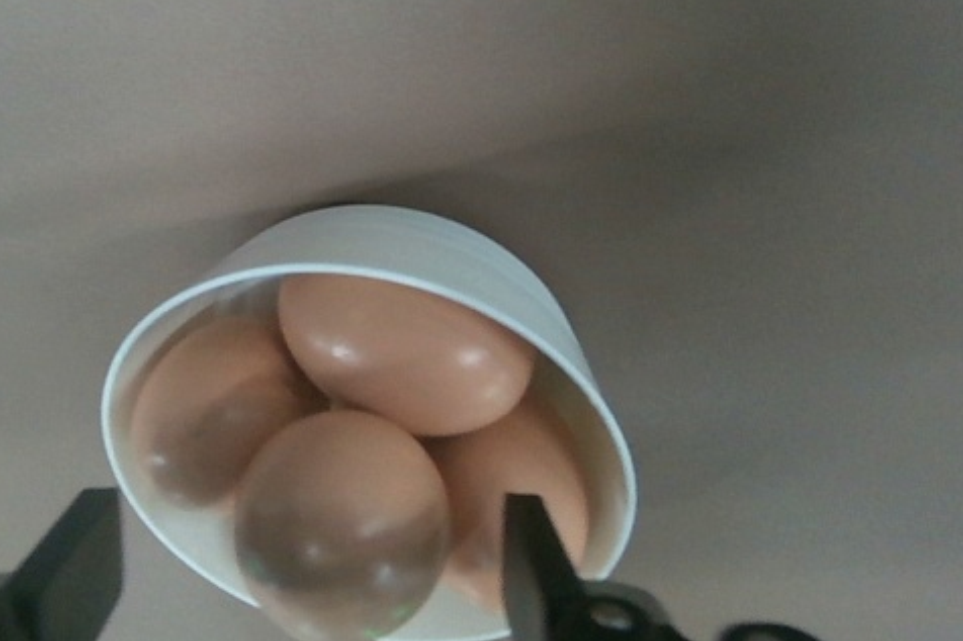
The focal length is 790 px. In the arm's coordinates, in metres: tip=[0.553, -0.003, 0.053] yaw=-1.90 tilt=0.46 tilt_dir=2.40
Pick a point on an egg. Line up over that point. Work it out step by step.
Egg: pixel (340, 526)
Going straight down, the gripper lands at: (317, 524)
Gap right in the image ≈ 0.008 m
Gap up in the image ≈ 0.017 m
Image right, in the arm's axes = (cos(yaw), sin(yaw)) = (cos(-1.90), sin(-1.90)) = (-0.323, -0.946)
Image up, in the arm's axes = (-sin(yaw), cos(yaw)) = (0.946, -0.323)
Move = gap right * image right + gap up * image up = 0.008 * (-0.323, -0.946) + 0.017 * (0.946, -0.323) = (0.013, -0.013) m
Target = tip + move = (0.553, -0.003) + (0.013, -0.013) = (0.566, -0.016) m
Length of the move = sqrt(0.013^2 + (-0.013)^2) = 0.018 m
Lined up before moving (within 0.02 m)? 0.018 < 0.02, so yes
